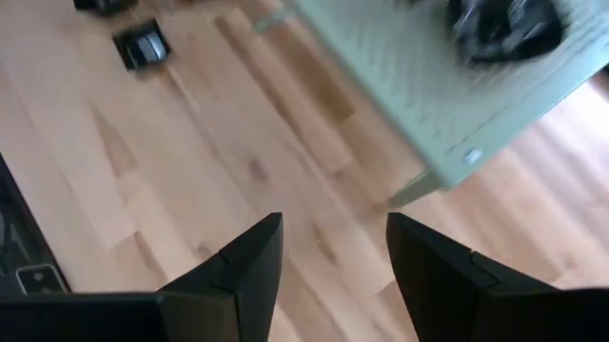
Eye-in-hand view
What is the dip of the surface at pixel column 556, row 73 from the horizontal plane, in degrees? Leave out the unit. 1
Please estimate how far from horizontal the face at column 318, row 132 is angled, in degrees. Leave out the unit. 0
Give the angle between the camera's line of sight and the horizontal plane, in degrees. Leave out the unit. 77
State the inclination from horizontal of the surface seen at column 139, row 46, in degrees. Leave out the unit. 5
